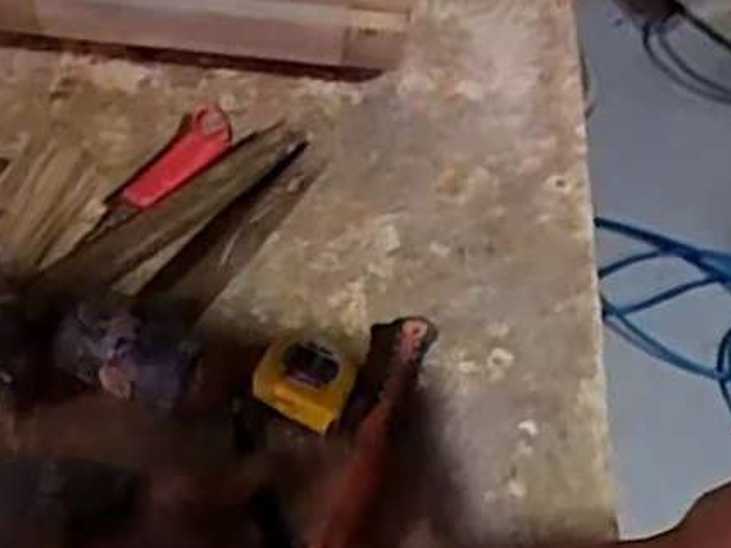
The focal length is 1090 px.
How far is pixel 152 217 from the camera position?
849 mm

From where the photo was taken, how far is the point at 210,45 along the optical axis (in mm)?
1014

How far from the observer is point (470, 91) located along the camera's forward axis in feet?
3.48

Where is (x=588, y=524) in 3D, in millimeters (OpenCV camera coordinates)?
(146, 167, 747)

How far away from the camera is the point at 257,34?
0.99 m

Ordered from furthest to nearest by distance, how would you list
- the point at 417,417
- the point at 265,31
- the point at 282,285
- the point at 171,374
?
the point at 265,31
the point at 282,285
the point at 417,417
the point at 171,374

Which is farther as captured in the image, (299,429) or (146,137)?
(146,137)

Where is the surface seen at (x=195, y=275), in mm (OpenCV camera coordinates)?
(-128, 1, 811)

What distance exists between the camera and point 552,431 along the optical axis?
79.4cm

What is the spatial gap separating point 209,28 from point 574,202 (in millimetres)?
359

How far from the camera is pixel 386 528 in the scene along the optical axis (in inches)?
28.36

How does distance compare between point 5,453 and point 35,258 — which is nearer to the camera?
point 5,453

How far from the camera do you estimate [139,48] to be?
3.399 feet

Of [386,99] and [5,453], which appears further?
[386,99]

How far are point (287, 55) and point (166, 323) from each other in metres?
0.38

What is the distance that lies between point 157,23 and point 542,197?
0.38m

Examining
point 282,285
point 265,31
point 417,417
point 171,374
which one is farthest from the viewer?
point 265,31

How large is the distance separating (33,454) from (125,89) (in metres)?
0.41

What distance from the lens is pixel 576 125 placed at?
1033 millimetres

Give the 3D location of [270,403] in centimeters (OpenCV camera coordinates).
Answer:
(-6.7, 9.1, 75.9)

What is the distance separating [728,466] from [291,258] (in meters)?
1.22

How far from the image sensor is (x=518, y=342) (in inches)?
33.36

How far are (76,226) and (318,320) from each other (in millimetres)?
217
